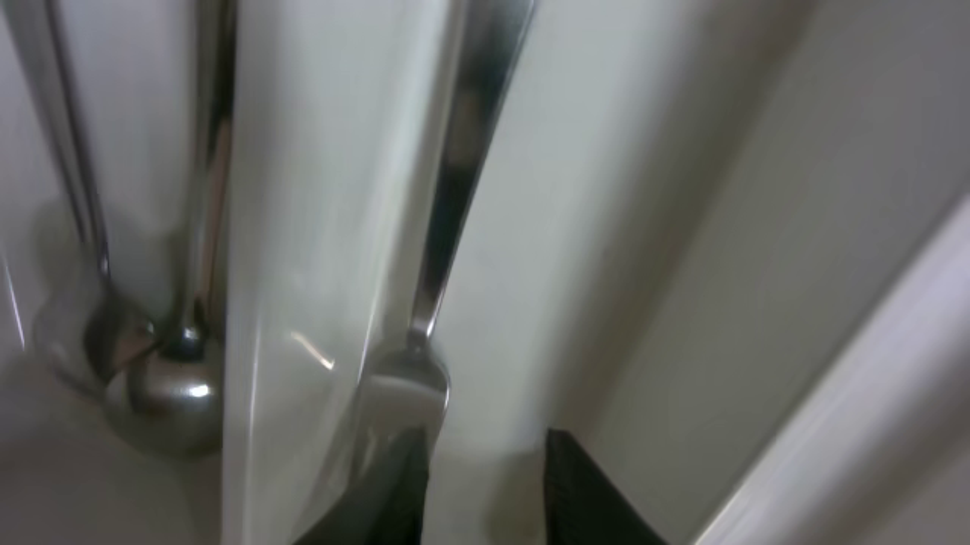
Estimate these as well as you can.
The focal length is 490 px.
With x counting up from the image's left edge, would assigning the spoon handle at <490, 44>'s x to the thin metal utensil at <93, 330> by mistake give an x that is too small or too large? too large
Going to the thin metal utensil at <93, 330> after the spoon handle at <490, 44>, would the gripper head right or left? left
